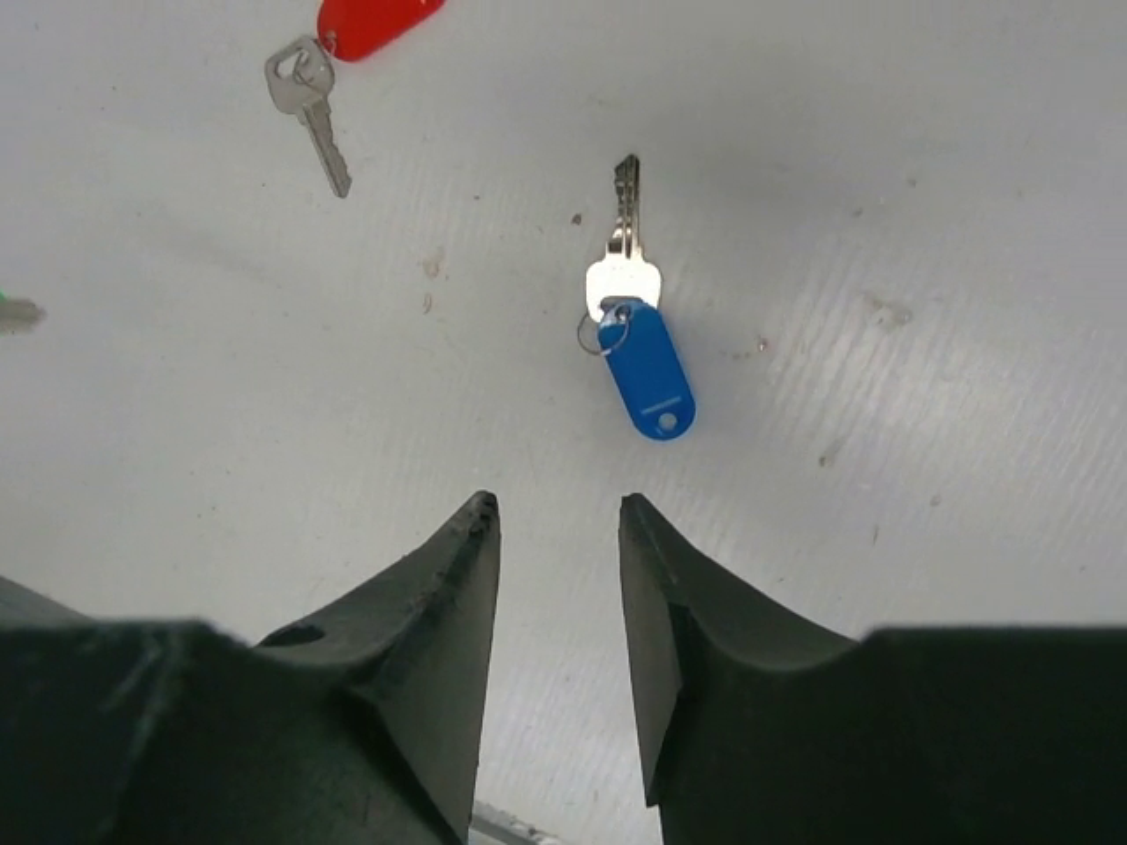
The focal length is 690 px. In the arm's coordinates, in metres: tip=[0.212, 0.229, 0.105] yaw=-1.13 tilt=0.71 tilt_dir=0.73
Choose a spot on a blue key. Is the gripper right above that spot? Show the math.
Blue key: pixel (647, 368)
Going straight down, the gripper lands at: (623, 428)
Gap right in the image ~ 0.008 m
Gap up in the image ~ 0.021 m
Image right, in the arm's axes = (cos(yaw), sin(yaw)) = (cos(-1.13), sin(-1.13)) = (0.427, -0.904)
Image up, in the arm's axes = (-sin(yaw), cos(yaw)) = (0.904, 0.427)
Move = gap right * image right + gap up * image up = 0.008 * (0.427, -0.904) + 0.021 * (0.904, 0.427) = (0.022, 0.002) m
New position = tip + move = (0.212, 0.229) + (0.022, 0.002) = (0.234, 0.231) m
Length of the move = sqrt(0.022**2 + 0.002**2) = 0.022 m
Lined up (within 0.02 m)? 0.022 >= 0.02, so no
